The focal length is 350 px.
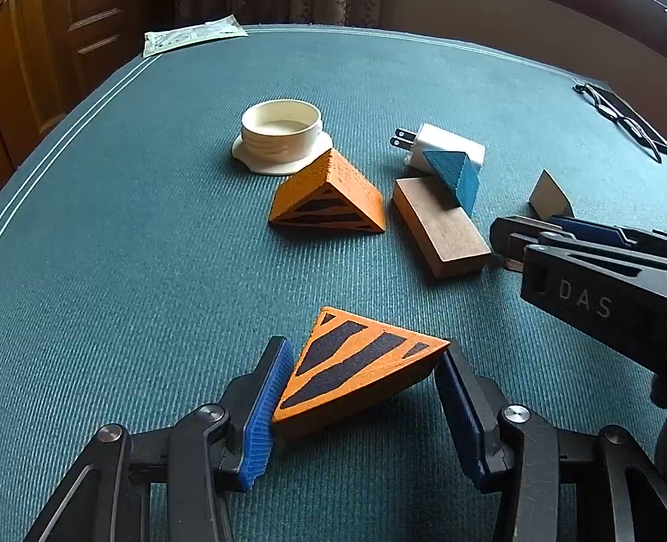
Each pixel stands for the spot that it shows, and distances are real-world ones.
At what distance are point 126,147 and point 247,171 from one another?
0.361 ft

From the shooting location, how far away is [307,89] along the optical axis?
281 millimetres

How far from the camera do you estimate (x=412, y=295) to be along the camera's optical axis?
0.505 ft

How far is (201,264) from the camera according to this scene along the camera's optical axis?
0.160m

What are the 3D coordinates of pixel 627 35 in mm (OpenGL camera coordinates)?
(603, 485, -413)

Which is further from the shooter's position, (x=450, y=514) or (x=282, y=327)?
(x=282, y=327)

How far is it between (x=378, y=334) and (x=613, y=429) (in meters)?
0.074

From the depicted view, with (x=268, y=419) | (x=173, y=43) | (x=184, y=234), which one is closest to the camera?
(x=268, y=419)

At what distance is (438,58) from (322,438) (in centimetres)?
43.1

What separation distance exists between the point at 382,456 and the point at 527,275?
78 mm

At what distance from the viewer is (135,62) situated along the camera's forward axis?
1.111ft

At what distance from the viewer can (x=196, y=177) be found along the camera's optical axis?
0.652 ft

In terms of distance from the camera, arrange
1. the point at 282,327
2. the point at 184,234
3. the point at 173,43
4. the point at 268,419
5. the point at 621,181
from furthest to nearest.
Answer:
the point at 173,43 → the point at 621,181 → the point at 184,234 → the point at 282,327 → the point at 268,419

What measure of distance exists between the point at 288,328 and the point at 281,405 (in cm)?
5.2

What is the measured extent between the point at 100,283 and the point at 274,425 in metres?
0.120

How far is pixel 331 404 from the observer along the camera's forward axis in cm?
9.4

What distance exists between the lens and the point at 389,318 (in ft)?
0.481

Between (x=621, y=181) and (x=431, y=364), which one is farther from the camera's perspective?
(x=621, y=181)

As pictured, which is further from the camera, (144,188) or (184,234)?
(144,188)

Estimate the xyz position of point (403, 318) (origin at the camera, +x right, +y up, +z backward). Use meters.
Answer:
(0.029, -0.020, -0.147)

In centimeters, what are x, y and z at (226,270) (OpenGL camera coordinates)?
(-4.9, 0.0, -15.8)

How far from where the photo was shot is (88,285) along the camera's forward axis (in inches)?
5.78

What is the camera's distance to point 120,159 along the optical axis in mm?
211
